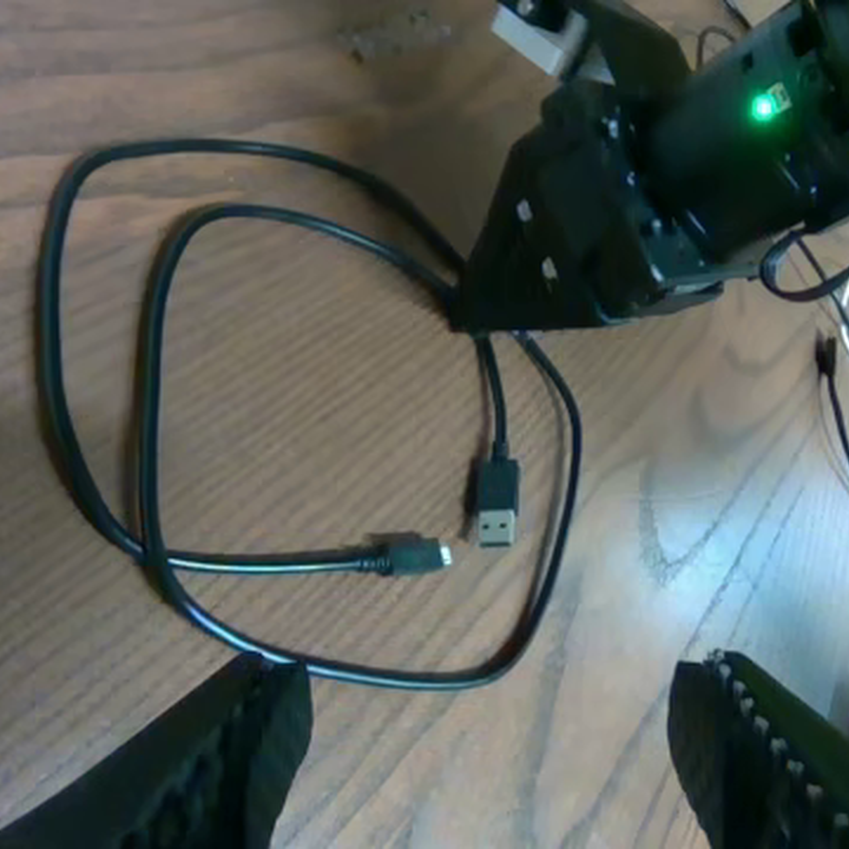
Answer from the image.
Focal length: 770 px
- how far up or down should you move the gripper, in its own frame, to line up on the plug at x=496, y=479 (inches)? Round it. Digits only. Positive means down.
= 3
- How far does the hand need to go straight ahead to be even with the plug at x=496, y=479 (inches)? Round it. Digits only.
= 7
